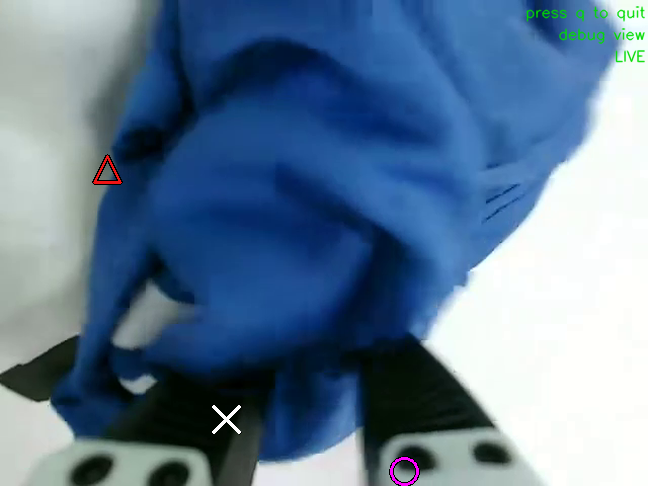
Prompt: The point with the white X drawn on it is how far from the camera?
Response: I'd estimate 3.4 inches.

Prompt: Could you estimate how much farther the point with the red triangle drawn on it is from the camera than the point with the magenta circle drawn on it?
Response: The gap is 2.1 inches.

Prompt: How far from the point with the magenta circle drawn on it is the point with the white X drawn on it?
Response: They're about 1.4 inches apart.

